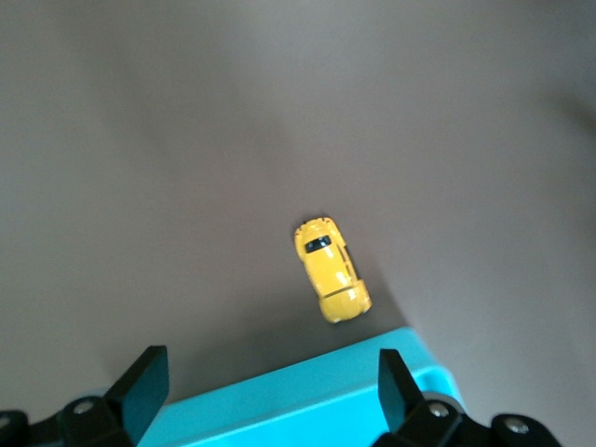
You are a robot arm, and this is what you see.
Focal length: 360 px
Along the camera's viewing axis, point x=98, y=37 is 35.9 centimeters out.
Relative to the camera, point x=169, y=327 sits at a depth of 39.8 centimeters.
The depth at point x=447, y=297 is 36.8 centimeters.
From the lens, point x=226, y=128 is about 36.2 centimeters away.
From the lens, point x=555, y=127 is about 33.6 centimeters away.
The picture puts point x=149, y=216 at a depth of 38.1 centimeters.
